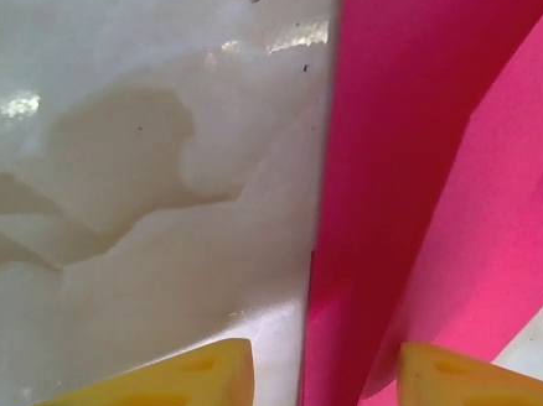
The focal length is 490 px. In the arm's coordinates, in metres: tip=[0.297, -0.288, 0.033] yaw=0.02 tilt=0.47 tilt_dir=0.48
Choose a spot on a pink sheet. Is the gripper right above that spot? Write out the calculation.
Pink sheet: at (502, 15)
Going straight down, the gripper lands at: (297, 324)
Error right in the picture ≈ 0.042 m
Error up in the picture ≈ 0.065 m
Picture right, in the arm's axes = (cos(yaw), sin(yaw)) = (cos(0.02), sin(0.02)) = (1.000, 0.020)
Picture up, in the arm's axes = (-sin(yaw), cos(yaw)) = (-0.020, 1.000)
Move = error right × picture right + error up × picture up = 0.042 × (1.000, 0.020) + 0.065 × (-0.020, 1.000) = (0.041, 0.066) m
New position = tip + move = (0.297, -0.288) + (0.041, 0.066) = (0.338, -0.222) m
Length of the move = √(0.041² + 0.066²) = 0.078 m
Lined up (within 0.02 m)? 0.078 ≥ 0.02, so no
